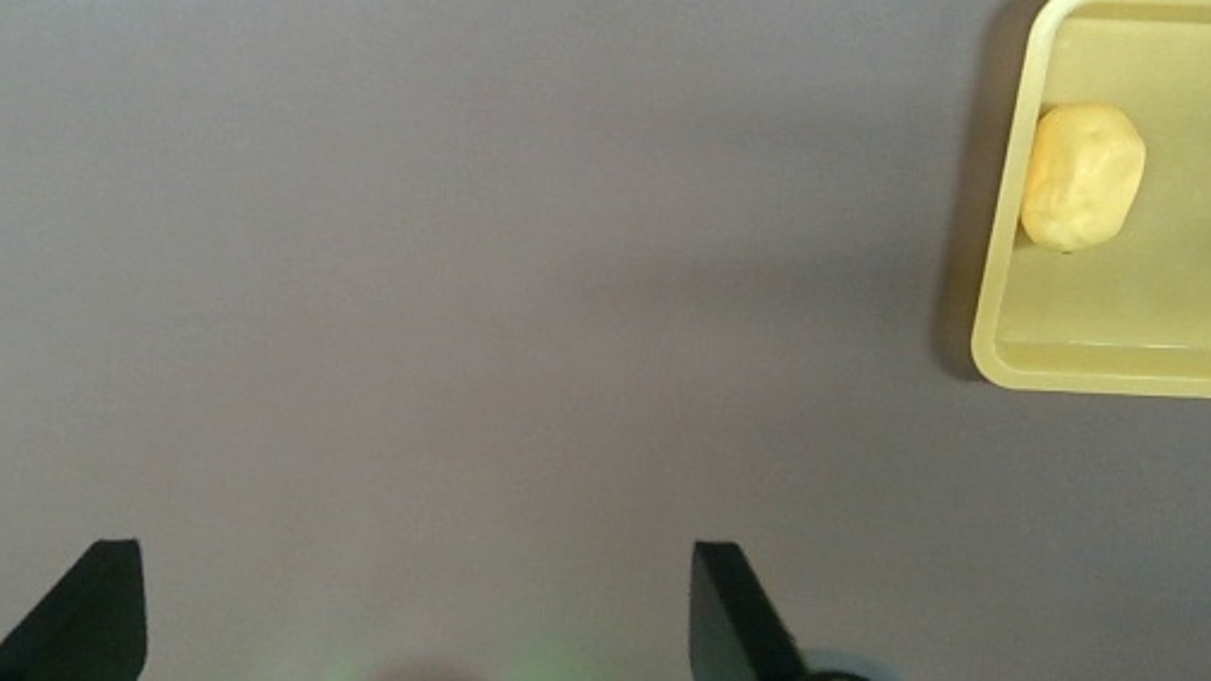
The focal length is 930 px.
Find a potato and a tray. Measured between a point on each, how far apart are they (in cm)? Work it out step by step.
Potato: at (1082, 173), depth ≈ 55.8 cm
Tray: at (1118, 363), depth ≈ 62.1 cm
Offset in the image plane ≈ 13.9 cm
Depth offset = 62.1 - 55.8 = 6.3 cm
Total distance = sqrt(offset in the image plane^2 + depth offset^2) = sqrt(13.9^2 + 6.3^2) = 15.3 cm
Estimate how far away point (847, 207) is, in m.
0.609
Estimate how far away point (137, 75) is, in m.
0.613
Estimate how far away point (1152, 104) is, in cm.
58.6
